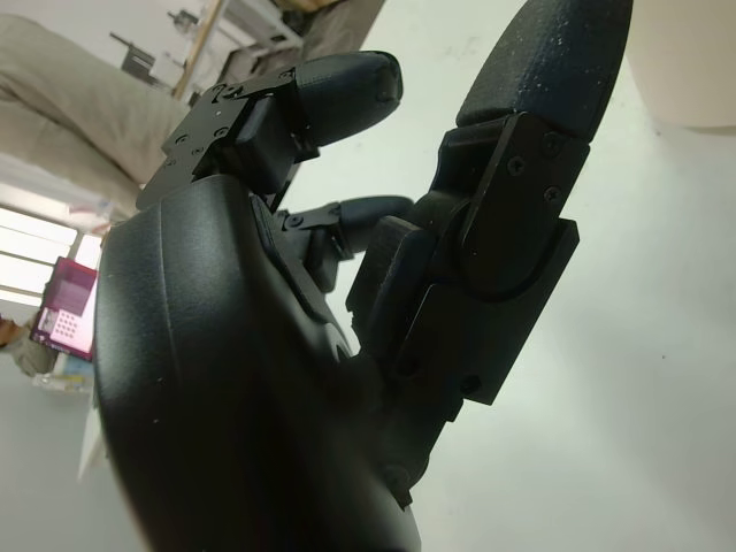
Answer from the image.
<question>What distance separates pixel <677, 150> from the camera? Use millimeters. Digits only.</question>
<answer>157</answer>
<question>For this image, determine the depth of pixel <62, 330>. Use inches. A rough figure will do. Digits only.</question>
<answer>43</answer>
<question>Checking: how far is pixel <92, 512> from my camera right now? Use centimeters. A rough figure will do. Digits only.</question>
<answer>159</answer>
